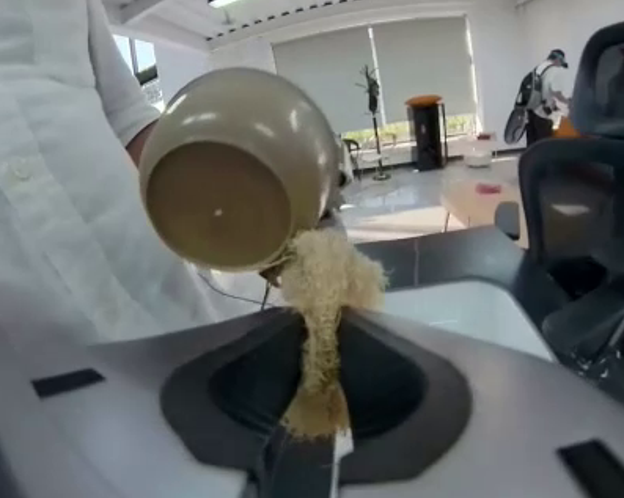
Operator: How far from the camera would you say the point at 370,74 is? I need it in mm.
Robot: About 2902 mm.
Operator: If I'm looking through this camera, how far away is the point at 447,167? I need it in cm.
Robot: It's roughly 319.7 cm from the lens.
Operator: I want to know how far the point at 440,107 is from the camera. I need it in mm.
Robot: 2765 mm, roughly.
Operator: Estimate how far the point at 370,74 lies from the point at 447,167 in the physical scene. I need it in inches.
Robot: It comes to 75.0 in.
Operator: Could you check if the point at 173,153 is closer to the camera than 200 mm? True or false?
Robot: True
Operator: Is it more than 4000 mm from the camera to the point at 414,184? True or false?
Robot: False
